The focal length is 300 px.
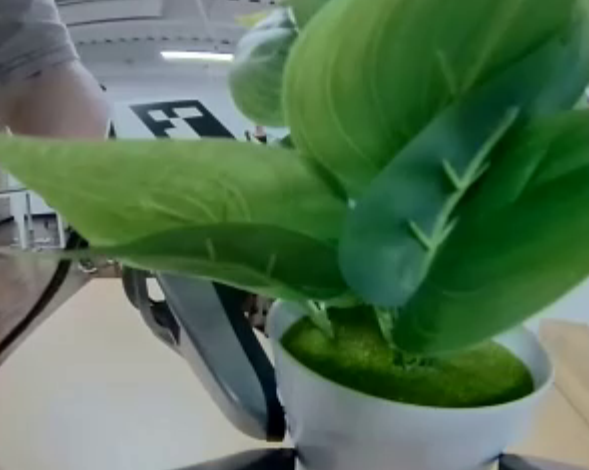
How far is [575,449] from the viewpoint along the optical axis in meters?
0.175

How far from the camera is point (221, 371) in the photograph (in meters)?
0.101

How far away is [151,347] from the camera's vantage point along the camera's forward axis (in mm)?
427

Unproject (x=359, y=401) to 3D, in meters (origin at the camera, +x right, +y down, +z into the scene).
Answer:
(0.012, 0.035, 0.057)

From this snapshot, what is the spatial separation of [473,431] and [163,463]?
11.44 inches

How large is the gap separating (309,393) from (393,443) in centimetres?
2.4

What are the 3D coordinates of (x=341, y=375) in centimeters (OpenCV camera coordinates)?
(1.1, 3.8, 7.7)

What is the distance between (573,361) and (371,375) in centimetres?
41.0

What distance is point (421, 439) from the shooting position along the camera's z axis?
0.053 meters

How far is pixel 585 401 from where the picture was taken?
216mm

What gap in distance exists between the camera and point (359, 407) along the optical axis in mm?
58

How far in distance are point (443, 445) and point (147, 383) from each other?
1.275 ft

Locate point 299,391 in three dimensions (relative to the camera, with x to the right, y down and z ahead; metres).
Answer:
(0.000, 0.038, 0.070)

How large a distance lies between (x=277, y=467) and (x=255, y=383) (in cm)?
3.1

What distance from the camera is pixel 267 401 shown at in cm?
9.5

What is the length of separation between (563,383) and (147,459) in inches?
19.98

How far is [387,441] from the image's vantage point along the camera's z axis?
5.6 centimetres

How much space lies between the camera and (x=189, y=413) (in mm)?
298
